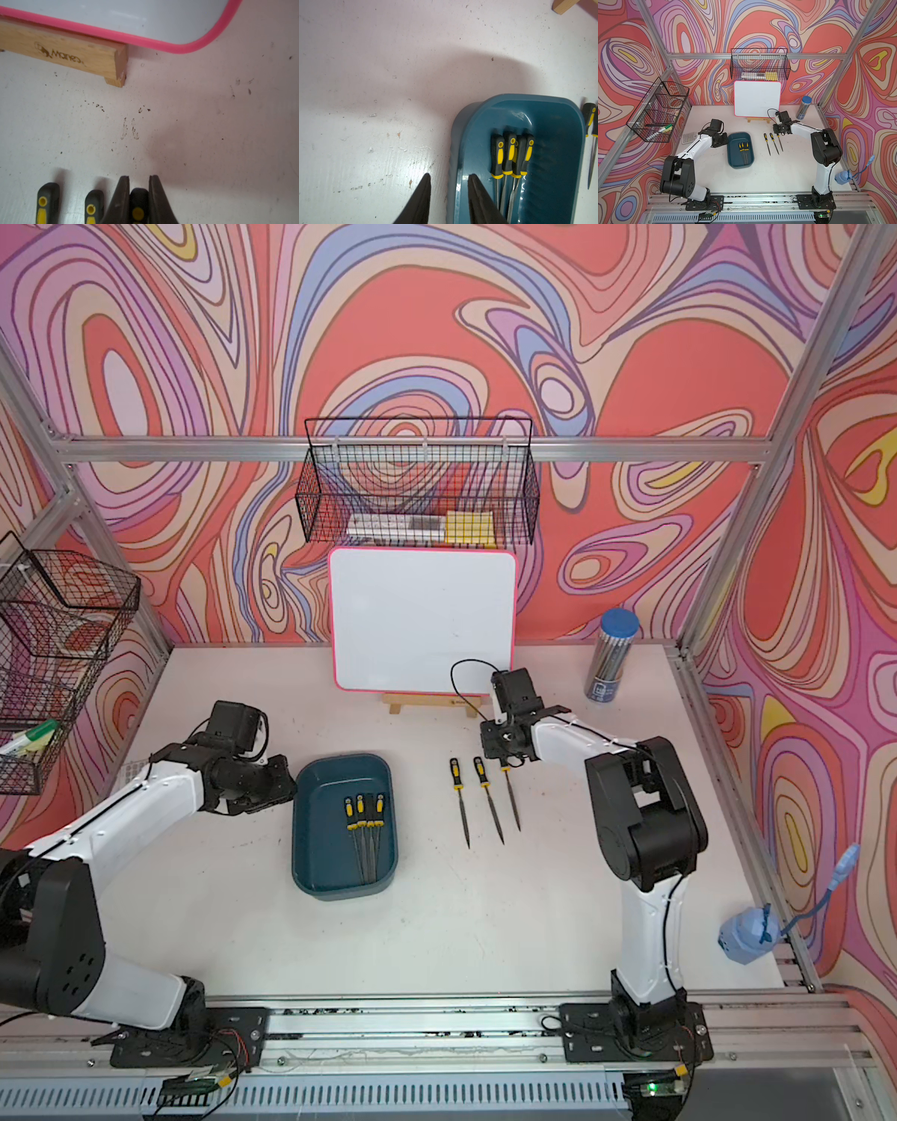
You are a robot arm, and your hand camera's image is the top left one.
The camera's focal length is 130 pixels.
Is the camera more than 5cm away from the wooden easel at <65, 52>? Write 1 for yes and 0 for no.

1

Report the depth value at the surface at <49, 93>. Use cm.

roughly 13.3cm

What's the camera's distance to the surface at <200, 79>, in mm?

roughly 139mm

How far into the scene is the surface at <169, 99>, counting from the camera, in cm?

roughly 13.5cm

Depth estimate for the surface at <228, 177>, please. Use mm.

roughly 126mm

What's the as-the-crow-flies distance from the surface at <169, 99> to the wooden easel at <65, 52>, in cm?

roughly 10.0cm

